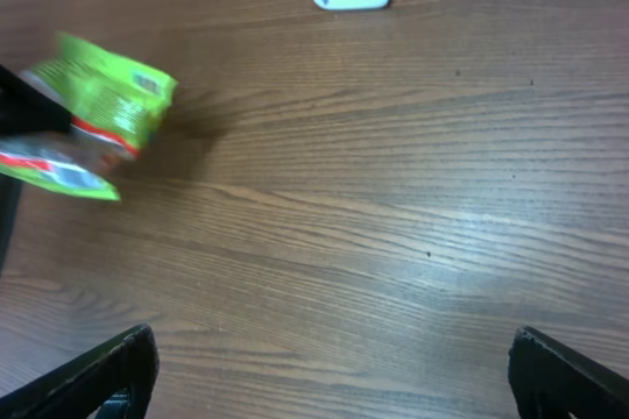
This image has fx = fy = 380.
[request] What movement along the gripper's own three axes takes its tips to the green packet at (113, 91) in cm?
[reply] left: 22.0; up: 2.1; forward: 31.7
